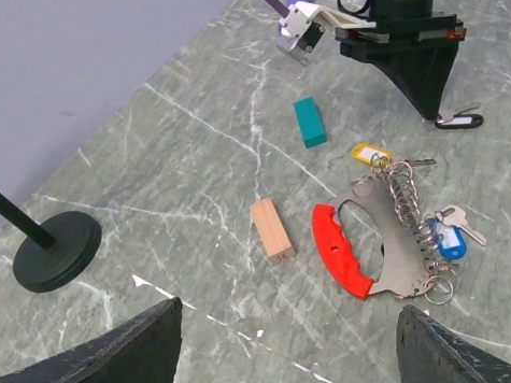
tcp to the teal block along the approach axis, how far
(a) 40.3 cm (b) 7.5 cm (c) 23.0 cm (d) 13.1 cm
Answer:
a
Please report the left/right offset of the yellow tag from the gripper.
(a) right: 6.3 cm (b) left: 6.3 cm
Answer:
a
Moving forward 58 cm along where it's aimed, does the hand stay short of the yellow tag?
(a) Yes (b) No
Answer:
b
